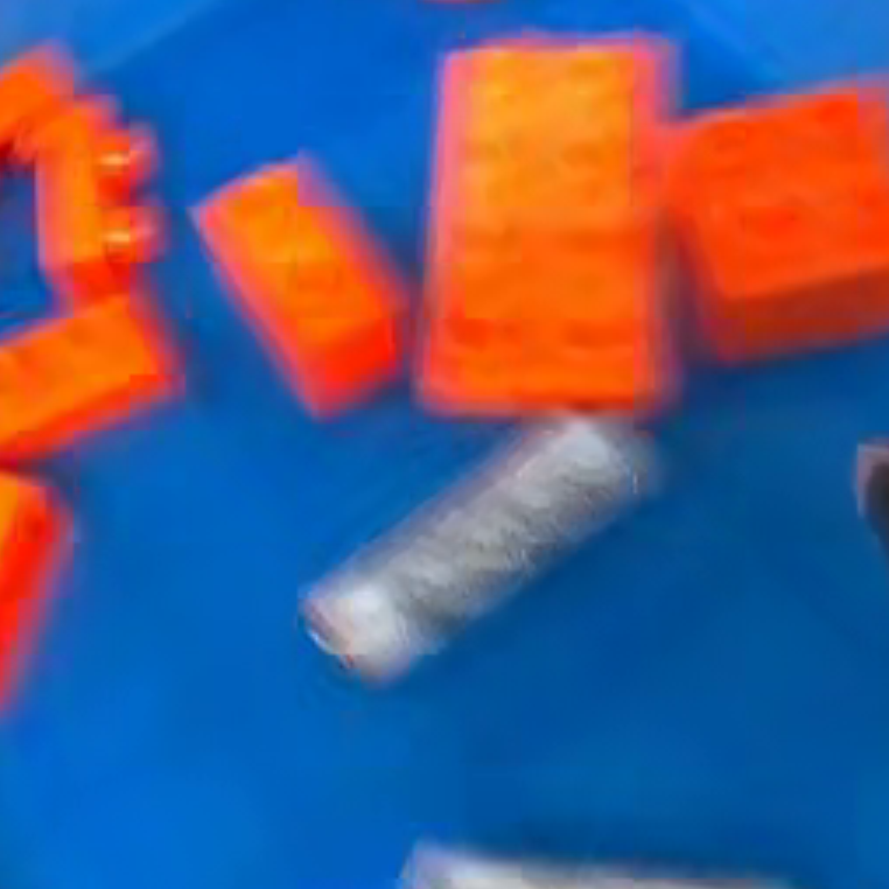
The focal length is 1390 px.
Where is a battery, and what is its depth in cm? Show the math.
Pixel: (565, 477)
Edge pixels: (331, 650), (632, 427)
Apparent span = √((632 − 331)² + (650 − 427)²) = 375 px
Actual span ≈ 5.4 cm
Distance from the camera = focal length × actual span ÷ apparent span = 1390 × 5.4 ÷ 375 = 20.0 cm
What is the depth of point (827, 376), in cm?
20.3
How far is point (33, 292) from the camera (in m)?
0.23
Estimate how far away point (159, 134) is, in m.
0.24
